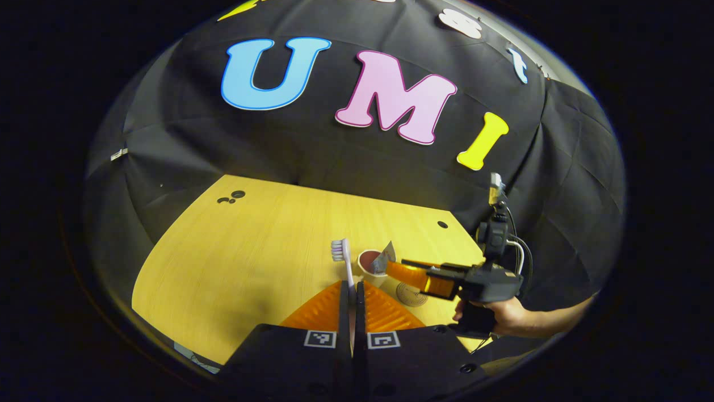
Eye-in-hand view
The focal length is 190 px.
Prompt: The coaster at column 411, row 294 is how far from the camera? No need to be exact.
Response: about 39 cm

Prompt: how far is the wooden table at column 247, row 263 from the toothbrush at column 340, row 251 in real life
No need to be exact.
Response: about 33 cm

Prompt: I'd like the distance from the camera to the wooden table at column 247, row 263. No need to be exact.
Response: about 35 cm

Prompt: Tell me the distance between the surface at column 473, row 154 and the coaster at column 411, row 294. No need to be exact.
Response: about 63 cm

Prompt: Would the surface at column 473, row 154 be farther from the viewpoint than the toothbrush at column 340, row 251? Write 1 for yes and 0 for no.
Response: 1

